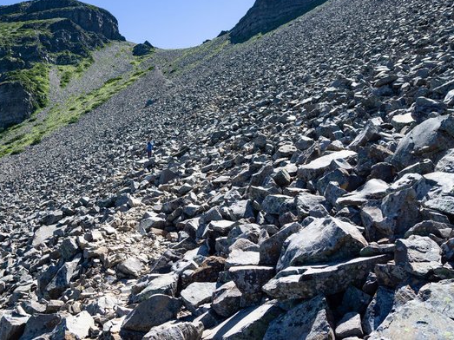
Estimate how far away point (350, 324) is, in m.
3.033
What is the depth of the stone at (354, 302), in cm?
331.1
